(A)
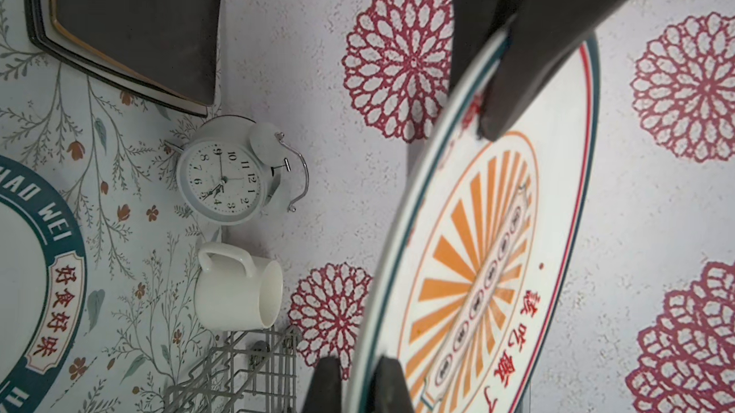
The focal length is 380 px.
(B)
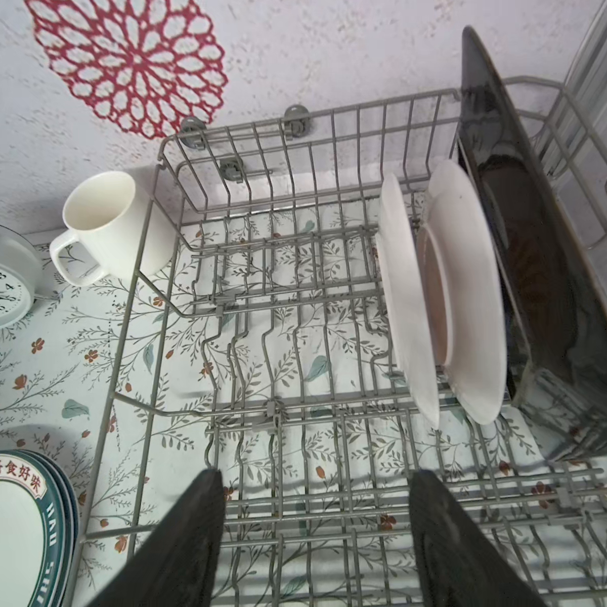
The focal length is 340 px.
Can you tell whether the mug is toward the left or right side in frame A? left
